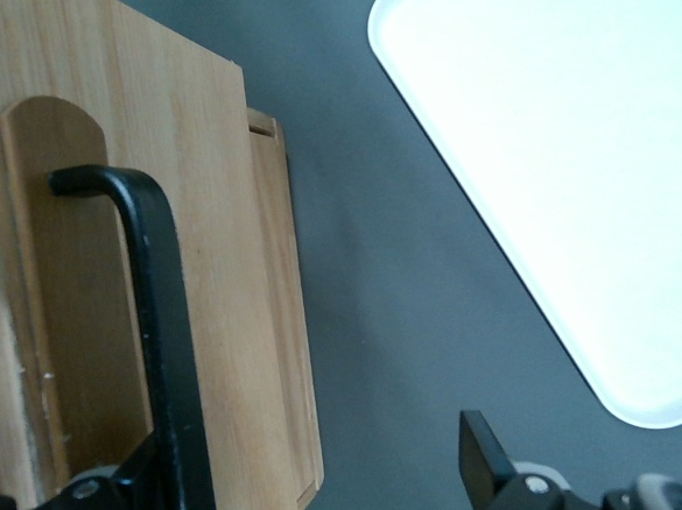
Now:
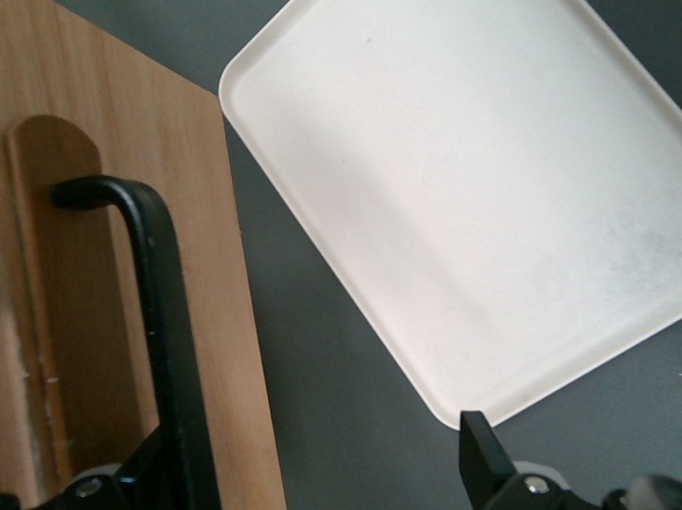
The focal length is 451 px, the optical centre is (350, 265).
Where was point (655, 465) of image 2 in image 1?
out of view
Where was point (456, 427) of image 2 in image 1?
[629, 423]
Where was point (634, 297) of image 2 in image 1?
out of view
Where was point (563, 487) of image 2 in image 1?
on the gripper
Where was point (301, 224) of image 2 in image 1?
[457, 181]
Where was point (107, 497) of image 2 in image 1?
on the gripper
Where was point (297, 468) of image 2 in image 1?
[427, 449]
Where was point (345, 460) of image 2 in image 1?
hidden
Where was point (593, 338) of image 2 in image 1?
out of view
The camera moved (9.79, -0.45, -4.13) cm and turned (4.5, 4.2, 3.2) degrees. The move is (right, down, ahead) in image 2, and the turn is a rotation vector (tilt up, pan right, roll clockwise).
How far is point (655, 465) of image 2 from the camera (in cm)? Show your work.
Match in image 1: out of view, so can't triangulate
Estimated depth ≈ 33.0 cm
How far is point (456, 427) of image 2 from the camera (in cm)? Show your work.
Match in image 1: (629, 423)
Lens distortion: small
Without the rotation = (629, 423) rotated by (-4.5, -4.2, -3.2) degrees = (602, 441)
Disparity in x = 602 - 456 = 146 px
Pixels from centre = 602 - 350 = 252 px
Depth = (focal length · move right - pixels from centre · move ahead) / disparity = (451 · 9.79 - 252 · (-4.13)) / 146 = (4415.29 - (-1040.76)) / 146 = 5456.05 / 146 = 37.4 cm
